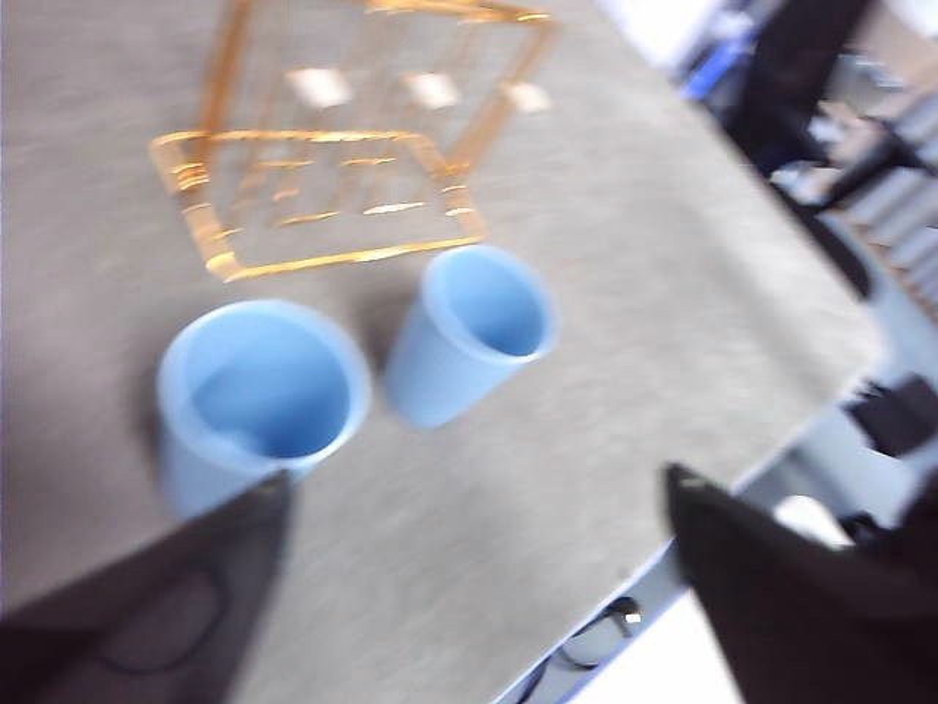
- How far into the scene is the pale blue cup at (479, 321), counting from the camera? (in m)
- 0.439 m
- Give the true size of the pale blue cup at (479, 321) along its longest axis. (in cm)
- 12.2 cm
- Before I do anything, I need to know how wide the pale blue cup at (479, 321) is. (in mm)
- 74 mm
